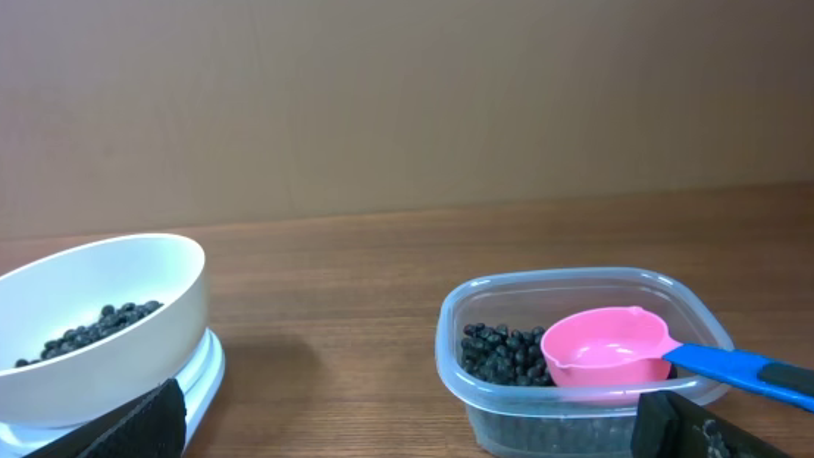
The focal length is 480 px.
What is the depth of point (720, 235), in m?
0.49
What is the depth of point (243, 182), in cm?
63.4
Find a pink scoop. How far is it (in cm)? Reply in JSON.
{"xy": [609, 345], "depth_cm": 29.4}
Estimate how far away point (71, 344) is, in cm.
34.6
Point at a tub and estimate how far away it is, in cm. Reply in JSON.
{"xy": [554, 438], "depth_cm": 25.9}
